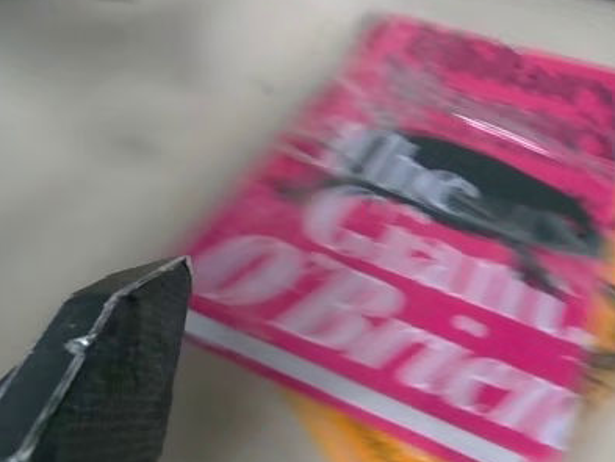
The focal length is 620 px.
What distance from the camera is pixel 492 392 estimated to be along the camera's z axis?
0.704ft

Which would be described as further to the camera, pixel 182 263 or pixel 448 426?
pixel 448 426

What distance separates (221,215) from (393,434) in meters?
0.117

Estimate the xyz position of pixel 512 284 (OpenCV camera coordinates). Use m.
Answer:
(0.082, 0.021, 0.243)

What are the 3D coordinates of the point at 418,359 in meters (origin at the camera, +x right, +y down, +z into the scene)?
(0.041, 0.047, 0.223)

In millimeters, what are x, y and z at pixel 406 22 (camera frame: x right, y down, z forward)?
(61, -128, 370)

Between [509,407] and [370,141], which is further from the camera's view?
[370,141]

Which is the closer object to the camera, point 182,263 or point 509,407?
point 182,263

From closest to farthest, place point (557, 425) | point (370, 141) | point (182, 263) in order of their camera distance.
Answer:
point (182, 263), point (557, 425), point (370, 141)

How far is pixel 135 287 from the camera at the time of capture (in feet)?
0.276

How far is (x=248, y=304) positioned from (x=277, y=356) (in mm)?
25

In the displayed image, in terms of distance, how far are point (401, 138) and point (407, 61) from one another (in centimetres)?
6.8

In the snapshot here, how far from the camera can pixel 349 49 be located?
0.418m

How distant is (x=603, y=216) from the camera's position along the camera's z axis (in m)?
0.263

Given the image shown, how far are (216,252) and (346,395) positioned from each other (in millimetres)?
81

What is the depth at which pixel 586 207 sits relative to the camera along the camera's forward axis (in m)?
0.267

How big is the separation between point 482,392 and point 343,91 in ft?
0.585

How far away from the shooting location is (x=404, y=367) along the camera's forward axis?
221 mm

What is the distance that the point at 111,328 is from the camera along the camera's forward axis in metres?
0.076

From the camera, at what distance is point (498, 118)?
1.014 feet

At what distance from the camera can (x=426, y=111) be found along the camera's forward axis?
12.33 inches

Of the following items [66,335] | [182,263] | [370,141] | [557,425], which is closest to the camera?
[66,335]

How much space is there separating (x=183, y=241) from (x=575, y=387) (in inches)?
7.93
